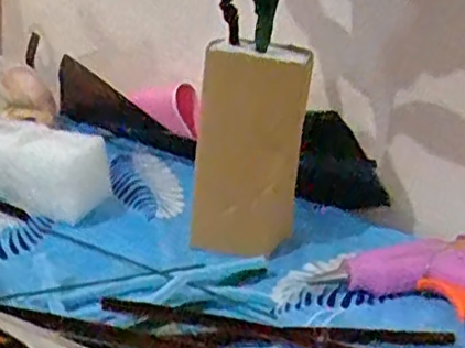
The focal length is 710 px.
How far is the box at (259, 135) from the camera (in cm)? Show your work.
Opposite edges: (250, 41), (227, 254)
True size ≈ 14.3 cm
Size in the image = √((250 - 227)² + (254 - 41)²) = 214 px
Distance from the camera = focal length · true size / size in the image = 710 · 14.3 / 214 = 47.4 cm
